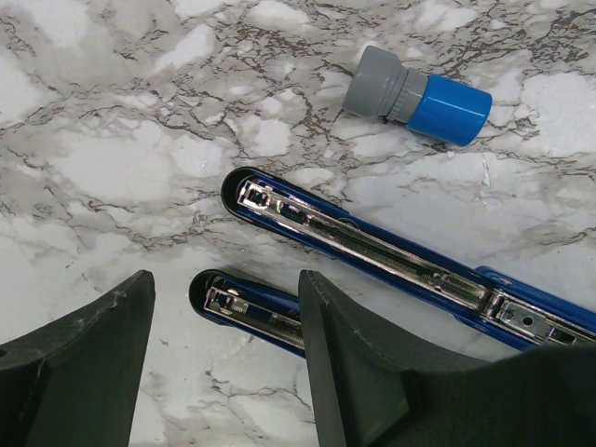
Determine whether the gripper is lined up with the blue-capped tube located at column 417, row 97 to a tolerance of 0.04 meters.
nope

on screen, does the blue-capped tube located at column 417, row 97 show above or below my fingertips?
above

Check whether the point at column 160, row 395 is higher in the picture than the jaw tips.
nope

